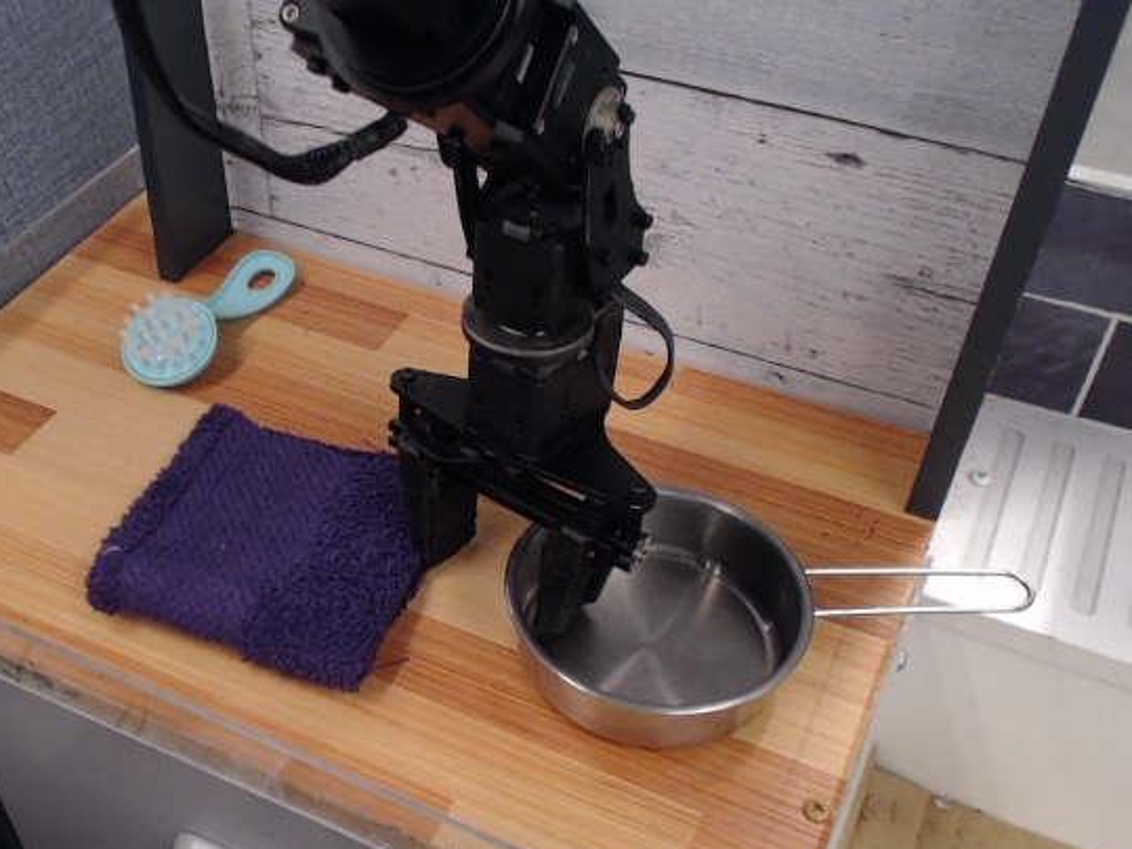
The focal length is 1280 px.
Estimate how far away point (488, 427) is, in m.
0.40
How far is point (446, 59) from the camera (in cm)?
26.0
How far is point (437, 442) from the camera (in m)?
0.43
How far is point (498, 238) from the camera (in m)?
0.36
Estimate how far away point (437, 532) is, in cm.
44.9
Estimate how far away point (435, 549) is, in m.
0.45
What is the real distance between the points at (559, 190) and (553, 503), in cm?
10.0
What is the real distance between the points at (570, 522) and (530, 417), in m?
0.04
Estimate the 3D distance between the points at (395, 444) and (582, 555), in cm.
8.5
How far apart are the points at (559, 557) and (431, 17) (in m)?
0.19
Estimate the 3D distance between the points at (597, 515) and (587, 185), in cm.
10.8
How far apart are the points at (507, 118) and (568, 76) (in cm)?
1.8
